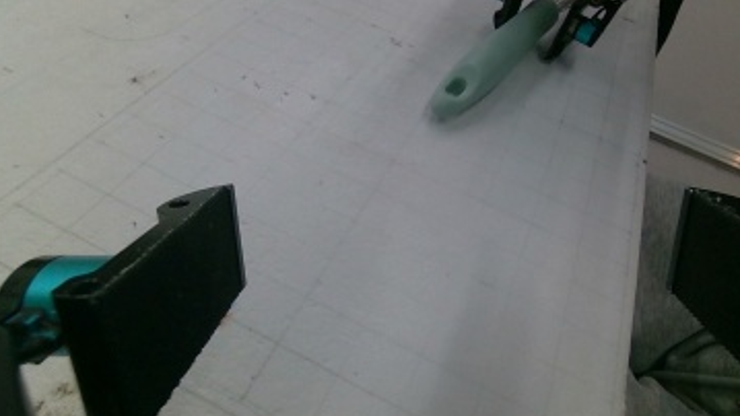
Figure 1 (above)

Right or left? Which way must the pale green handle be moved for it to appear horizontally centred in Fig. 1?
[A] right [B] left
B
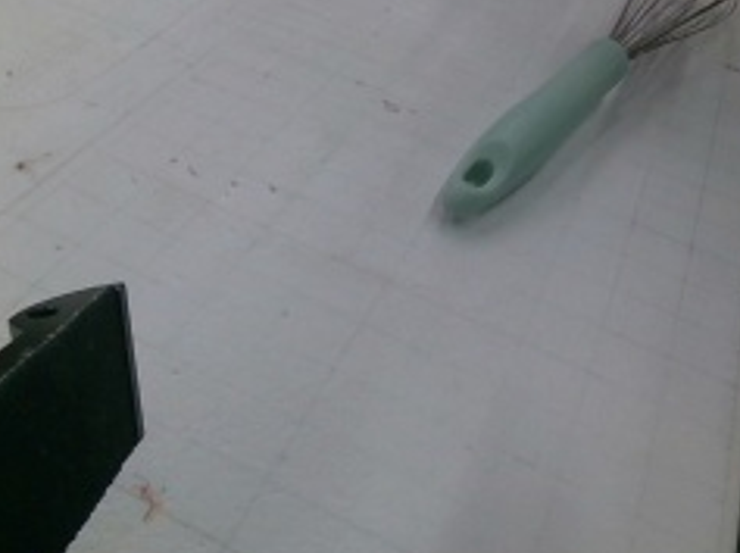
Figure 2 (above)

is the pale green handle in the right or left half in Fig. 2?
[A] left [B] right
B
